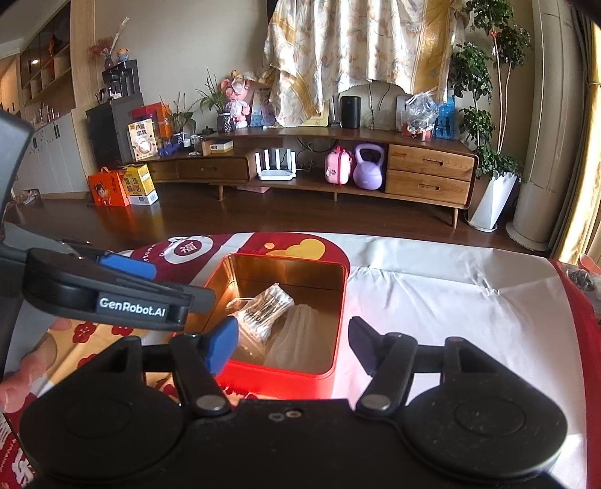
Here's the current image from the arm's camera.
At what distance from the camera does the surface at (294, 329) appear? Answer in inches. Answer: Roughly 13.0 in.
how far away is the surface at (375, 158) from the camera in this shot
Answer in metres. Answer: Depth: 1.502 m.
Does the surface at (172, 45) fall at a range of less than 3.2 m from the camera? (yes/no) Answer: yes
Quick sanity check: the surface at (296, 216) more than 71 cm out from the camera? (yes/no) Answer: yes
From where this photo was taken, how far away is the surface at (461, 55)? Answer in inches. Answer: Close to 38.9 in.
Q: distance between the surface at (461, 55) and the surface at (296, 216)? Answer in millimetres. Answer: Best guess: 1392 mm.
